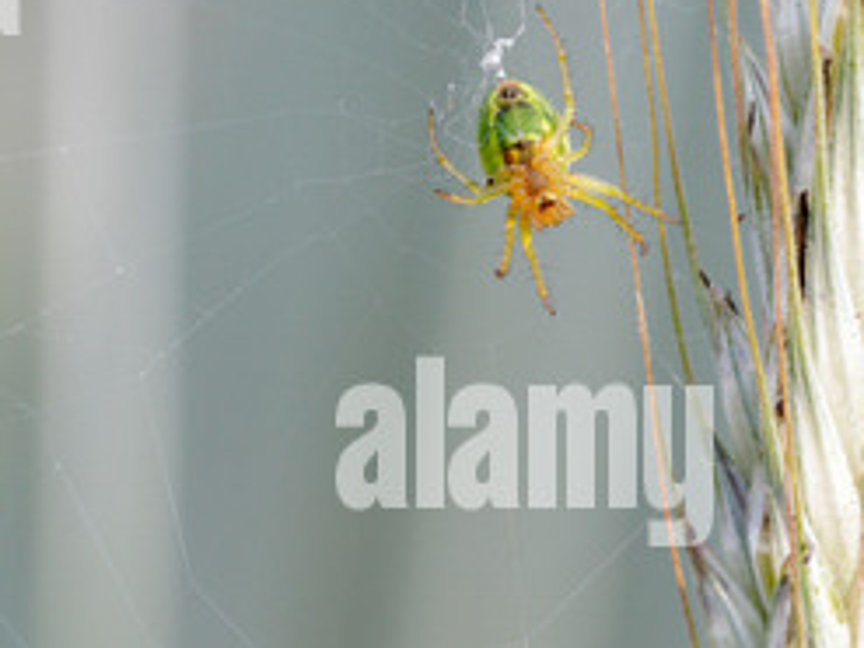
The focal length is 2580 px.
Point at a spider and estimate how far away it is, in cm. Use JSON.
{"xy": [536, 166], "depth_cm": 10.2}
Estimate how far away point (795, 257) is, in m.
0.064
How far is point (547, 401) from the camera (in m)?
0.098
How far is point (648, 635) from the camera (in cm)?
9.4
